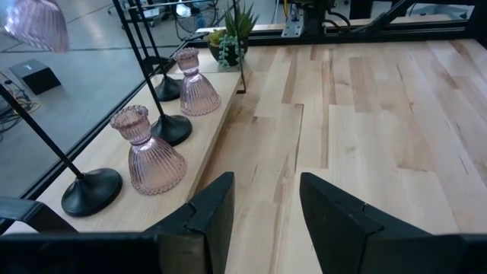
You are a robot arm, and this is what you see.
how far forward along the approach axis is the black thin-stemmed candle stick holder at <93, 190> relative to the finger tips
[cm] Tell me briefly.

Roughly 14.7 centimeters ahead of the tips.

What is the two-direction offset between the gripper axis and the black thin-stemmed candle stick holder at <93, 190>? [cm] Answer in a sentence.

It's 18.5 centimeters left and 9.6 centimeters down.

